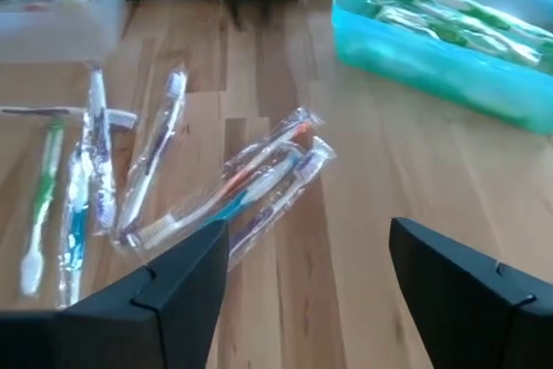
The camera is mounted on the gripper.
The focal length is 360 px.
**Question:** How far would my fingertips travel in a straight line to get to the toothbrush located at (32, 263)?
**Answer:** About 26.2 centimetres straight-line.

